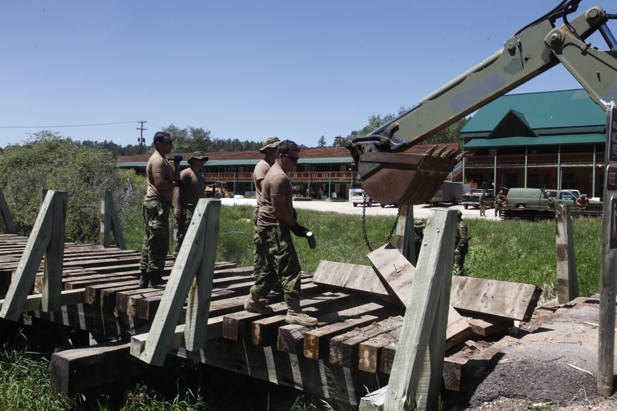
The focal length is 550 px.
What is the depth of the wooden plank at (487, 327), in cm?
447.7
